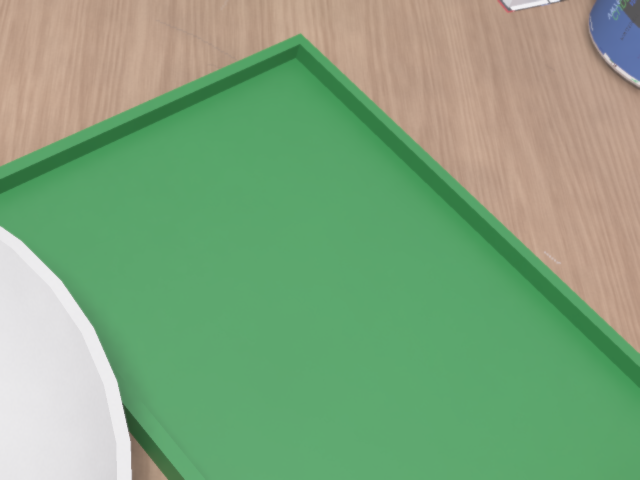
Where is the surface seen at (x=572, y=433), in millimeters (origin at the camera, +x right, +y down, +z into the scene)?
(76, 58, 290)

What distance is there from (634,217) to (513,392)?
3.97 inches

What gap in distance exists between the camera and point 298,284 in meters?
0.298

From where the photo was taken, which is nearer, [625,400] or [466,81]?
[625,400]

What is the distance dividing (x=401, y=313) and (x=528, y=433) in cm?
5.2

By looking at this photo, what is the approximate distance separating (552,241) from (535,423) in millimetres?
76

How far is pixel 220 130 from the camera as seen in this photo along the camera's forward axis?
0.328 m

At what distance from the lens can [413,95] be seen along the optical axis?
14.43 inches

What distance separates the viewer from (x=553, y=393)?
297mm

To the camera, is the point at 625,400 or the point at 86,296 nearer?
the point at 86,296

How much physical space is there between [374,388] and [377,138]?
100mm

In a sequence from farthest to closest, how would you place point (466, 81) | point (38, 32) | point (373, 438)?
1. point (466, 81)
2. point (38, 32)
3. point (373, 438)

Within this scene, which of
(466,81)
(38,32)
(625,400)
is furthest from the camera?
(466,81)

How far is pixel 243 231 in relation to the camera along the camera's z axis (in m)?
0.305

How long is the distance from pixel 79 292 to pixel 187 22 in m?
0.128

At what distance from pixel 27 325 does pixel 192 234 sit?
0.076m

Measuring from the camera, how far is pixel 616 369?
1.013 ft

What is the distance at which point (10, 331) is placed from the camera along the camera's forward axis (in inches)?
9.29

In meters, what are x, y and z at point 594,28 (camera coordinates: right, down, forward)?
(0.115, -0.089, 0.407)

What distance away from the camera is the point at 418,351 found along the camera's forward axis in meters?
0.294

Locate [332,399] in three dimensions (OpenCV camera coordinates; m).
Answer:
(0.004, 0.046, 0.277)

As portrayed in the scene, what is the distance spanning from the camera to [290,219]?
1.025ft
